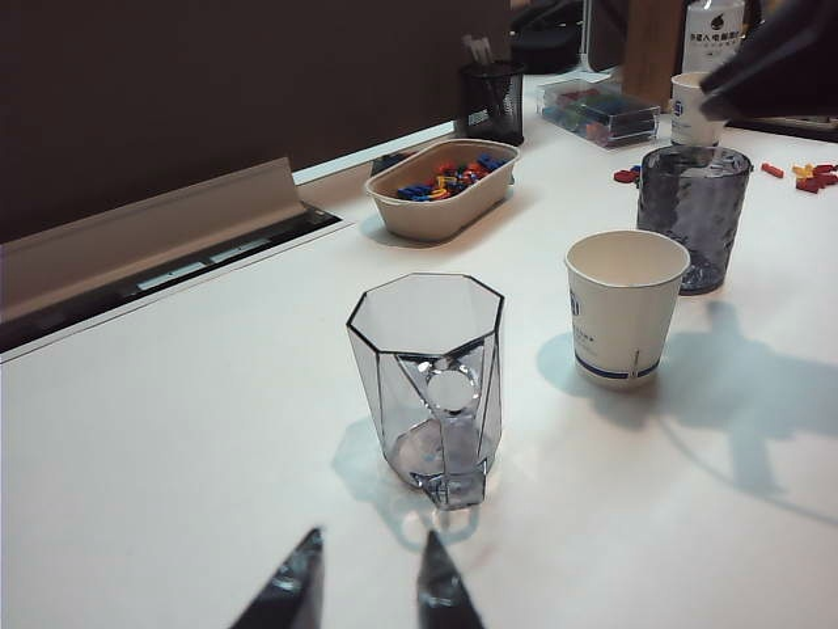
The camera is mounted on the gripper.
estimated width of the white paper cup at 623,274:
61 mm
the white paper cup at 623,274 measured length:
101 mm
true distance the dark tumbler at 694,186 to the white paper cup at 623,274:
90 mm
